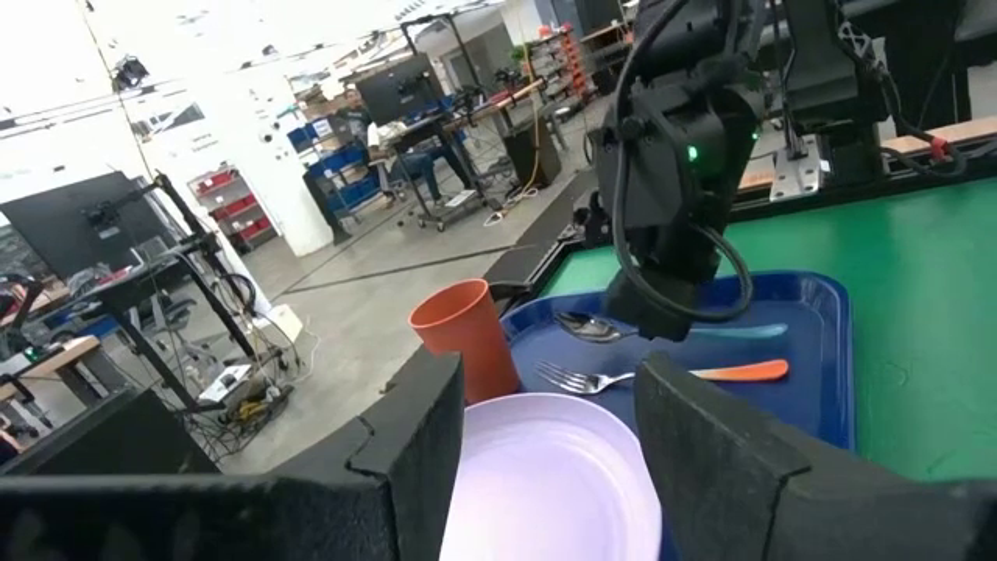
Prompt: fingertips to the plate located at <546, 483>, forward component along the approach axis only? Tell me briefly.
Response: Around 8.2 inches to go.

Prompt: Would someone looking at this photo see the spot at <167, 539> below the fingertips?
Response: Yes.

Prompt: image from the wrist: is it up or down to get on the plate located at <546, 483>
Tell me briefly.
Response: Down, as the camera sees it.

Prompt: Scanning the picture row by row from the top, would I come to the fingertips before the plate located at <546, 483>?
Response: Yes.

